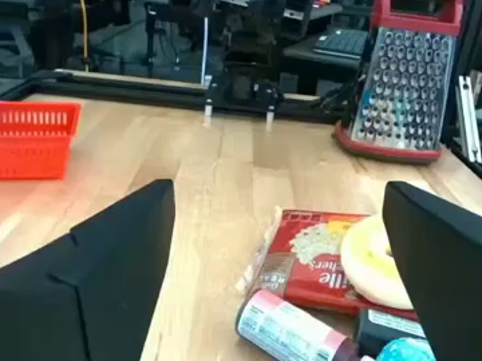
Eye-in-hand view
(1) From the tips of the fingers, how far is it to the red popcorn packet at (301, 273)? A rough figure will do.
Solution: approx. 26 centimetres
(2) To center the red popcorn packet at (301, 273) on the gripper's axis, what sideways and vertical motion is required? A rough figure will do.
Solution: 4 centimetres right; 17 centimetres down
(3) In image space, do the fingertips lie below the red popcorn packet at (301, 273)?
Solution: no
